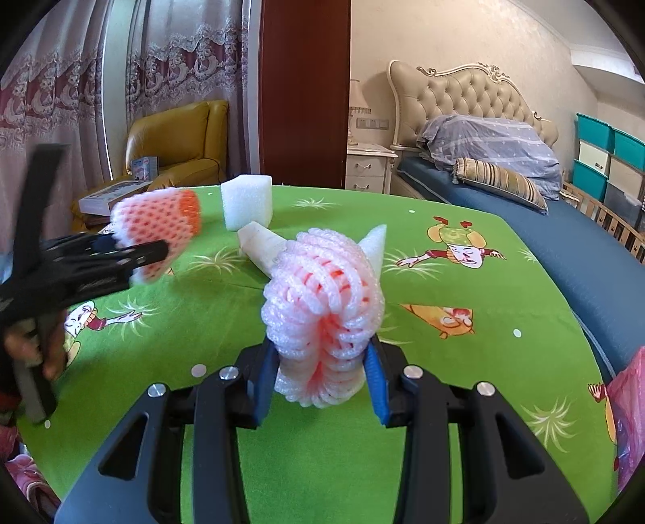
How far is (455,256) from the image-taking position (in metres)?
0.285

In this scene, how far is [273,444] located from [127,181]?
1629mm

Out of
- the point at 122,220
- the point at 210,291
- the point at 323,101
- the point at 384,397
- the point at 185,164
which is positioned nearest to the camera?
the point at 384,397

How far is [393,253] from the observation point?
0.289 m

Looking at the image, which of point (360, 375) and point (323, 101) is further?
point (323, 101)

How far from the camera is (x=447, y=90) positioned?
1403 millimetres

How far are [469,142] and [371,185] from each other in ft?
2.425

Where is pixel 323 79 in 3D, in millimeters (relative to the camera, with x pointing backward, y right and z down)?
(-575, 3, -542)

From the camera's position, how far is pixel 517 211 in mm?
836

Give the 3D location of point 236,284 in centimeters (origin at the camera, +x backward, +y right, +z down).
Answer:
(-23.8, -8.6, 1.9)

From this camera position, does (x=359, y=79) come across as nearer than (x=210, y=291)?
No

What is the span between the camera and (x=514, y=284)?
238 mm

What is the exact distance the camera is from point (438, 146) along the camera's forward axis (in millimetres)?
1329

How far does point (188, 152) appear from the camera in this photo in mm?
1299

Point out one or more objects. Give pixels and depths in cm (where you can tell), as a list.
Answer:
- bed (524, 210): 87.1 cm
- pink plastic bag (629, 415)

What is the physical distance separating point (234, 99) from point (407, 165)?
131.9cm

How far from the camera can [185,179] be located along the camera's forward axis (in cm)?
97.9

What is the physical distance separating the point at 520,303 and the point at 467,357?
0.389 ft
